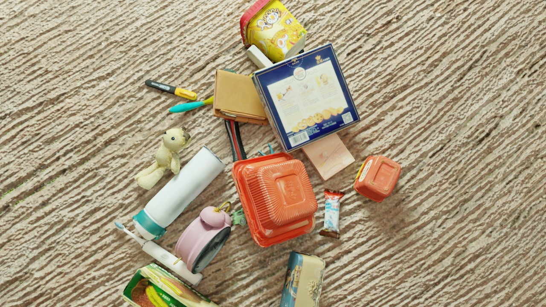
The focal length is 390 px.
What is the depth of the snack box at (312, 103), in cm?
83.6
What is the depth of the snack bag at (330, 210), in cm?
85.5
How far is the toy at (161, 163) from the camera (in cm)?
82.9
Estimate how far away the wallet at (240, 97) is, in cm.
86.4
